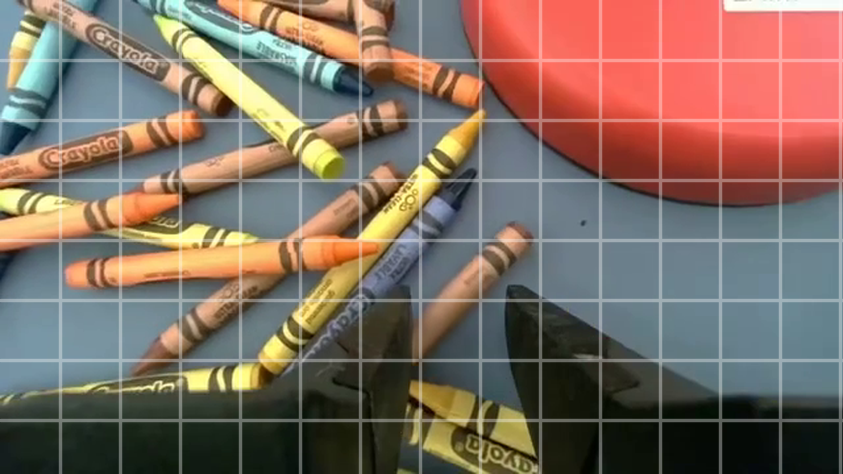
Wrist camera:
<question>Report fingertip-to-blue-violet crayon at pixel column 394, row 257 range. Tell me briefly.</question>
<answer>My estimate: 2.3 cm.</answer>
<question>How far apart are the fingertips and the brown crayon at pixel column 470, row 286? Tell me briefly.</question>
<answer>Approximately 0.6 cm.</answer>
